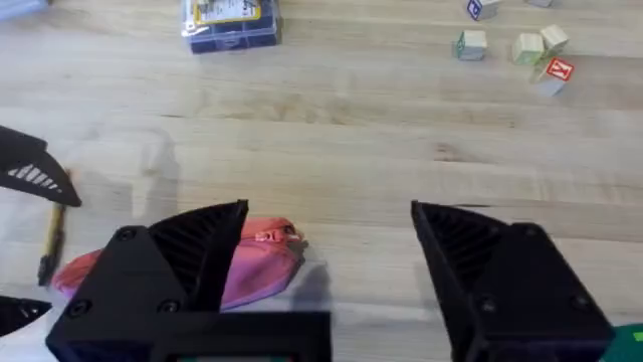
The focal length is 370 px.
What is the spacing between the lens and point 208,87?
1.699 feet

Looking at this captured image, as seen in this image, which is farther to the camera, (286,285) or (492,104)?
(492,104)

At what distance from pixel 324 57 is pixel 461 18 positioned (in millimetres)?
222

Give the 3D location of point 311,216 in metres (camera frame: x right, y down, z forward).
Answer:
(-0.017, 0.050, 0.445)

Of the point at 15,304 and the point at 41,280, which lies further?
the point at 41,280

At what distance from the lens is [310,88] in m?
0.515

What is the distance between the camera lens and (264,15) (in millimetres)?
523

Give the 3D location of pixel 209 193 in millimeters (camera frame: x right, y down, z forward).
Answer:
(-145, 22, 458)

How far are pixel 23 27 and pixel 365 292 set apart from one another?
0.642 meters

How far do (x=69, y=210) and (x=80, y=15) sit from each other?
0.326 metres

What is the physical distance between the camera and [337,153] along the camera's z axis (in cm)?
47.7

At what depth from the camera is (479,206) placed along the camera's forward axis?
0.448m

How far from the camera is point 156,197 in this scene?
457 mm

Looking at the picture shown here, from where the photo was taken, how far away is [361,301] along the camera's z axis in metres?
0.408

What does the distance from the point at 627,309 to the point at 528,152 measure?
0.203m

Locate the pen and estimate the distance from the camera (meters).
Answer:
(50,242), 0.429 meters

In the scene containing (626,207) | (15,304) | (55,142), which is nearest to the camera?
(15,304)

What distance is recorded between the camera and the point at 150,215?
1.472 ft
